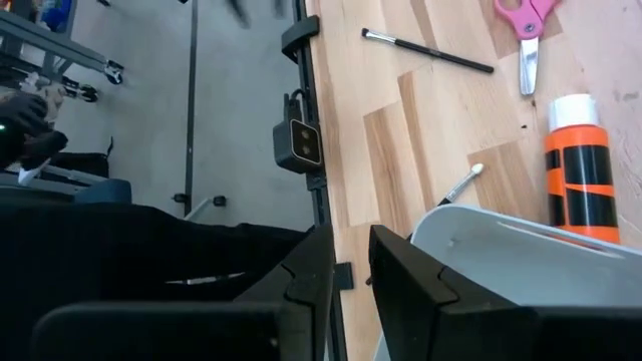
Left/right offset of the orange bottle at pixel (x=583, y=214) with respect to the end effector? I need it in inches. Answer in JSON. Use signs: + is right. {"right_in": 5.8}
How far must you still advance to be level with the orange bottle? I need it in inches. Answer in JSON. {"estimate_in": 3.2}
